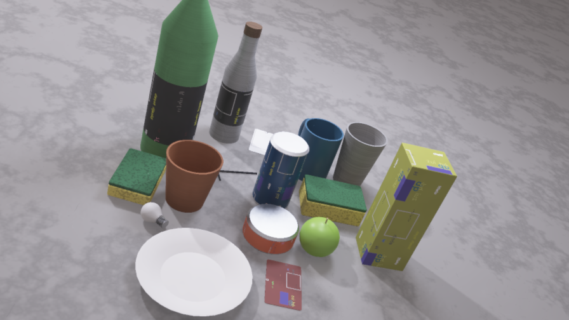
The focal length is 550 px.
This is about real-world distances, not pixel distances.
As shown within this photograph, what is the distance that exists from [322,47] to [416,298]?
0.941 meters

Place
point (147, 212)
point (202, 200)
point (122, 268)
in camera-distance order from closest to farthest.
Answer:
1. point (122, 268)
2. point (147, 212)
3. point (202, 200)

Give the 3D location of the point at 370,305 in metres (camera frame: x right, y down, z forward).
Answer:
(0.127, 0.216, 0.820)

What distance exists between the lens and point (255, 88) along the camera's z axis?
4.221 feet

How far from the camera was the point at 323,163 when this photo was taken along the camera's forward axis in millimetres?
1011

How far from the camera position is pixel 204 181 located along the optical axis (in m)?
0.829

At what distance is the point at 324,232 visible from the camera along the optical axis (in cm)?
84.1

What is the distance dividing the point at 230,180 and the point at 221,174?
1.9 centimetres

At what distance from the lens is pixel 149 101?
914mm

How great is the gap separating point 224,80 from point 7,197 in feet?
1.342

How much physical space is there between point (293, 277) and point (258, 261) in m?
0.057

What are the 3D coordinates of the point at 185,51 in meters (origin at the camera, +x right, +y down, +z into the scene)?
(-0.149, -0.164, 0.838)

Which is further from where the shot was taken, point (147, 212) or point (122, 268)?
point (147, 212)

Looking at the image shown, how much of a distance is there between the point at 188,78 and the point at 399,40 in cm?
119.9

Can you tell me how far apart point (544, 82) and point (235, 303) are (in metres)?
1.667

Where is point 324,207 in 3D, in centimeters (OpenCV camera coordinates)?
(6.7, 8.1, 94.0)

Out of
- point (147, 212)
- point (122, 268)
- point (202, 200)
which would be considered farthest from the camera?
point (202, 200)

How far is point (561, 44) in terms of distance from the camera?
2.552 metres

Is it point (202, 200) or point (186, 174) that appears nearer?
point (186, 174)

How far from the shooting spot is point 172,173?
825mm

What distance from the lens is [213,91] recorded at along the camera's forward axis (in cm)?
121.5

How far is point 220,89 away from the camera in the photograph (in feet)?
3.349
